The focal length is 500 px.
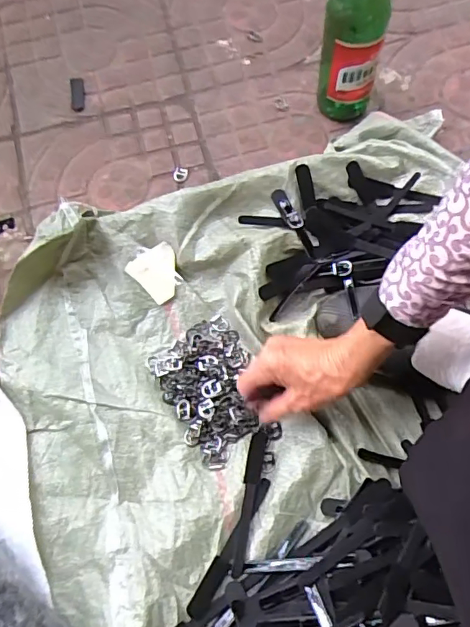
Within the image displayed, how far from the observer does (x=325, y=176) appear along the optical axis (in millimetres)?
593

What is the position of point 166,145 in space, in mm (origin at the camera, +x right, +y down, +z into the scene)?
(-91, -225, 669)

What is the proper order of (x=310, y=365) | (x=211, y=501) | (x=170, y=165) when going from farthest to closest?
(x=170, y=165) → (x=211, y=501) → (x=310, y=365)

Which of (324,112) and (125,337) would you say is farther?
(324,112)

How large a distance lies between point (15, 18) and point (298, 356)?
65.6 centimetres

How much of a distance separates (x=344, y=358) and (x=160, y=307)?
0.244 metres

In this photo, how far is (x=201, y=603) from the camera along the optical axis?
476mm

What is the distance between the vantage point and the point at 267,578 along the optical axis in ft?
1.563

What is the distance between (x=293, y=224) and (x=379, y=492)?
303 mm

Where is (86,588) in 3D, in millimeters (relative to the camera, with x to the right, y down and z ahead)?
(-143, 265, 494)

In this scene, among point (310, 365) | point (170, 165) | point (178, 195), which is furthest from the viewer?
point (170, 165)

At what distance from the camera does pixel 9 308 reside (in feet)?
1.831

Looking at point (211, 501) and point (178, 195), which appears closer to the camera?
point (211, 501)

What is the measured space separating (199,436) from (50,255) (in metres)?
0.253

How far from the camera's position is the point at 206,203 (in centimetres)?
57.0

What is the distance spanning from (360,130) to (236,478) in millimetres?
446

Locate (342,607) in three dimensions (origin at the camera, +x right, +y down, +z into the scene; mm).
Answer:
(94, 254, 436)

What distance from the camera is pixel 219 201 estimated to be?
1.888 feet

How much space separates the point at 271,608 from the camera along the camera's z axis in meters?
0.459

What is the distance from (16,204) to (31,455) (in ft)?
1.041

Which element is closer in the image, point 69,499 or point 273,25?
point 69,499

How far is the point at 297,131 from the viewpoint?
66.0cm

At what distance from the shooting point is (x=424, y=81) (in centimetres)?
67.6
